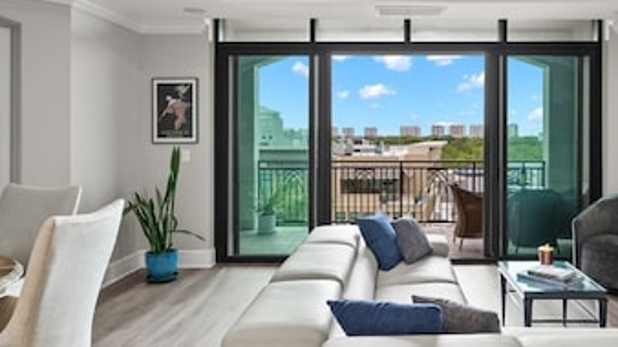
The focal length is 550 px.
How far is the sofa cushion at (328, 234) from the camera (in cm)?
383.6
